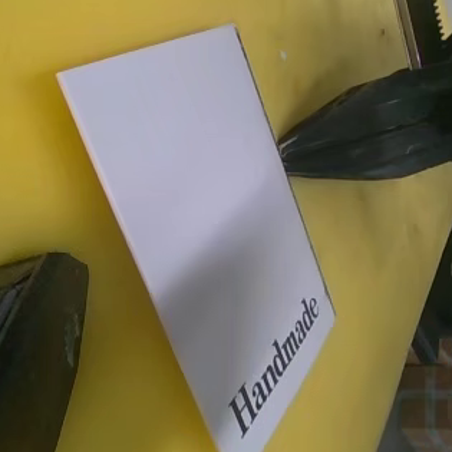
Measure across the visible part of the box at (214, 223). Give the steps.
Actual size ~ 8.2 cm
Endpoints: (144, 48), (287, 407)
Apparent size = sqrt((287 - 144)**2 + (407 - 48)**2) = 386 px
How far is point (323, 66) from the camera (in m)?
0.20
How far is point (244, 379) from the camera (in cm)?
11.5
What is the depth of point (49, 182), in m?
0.09
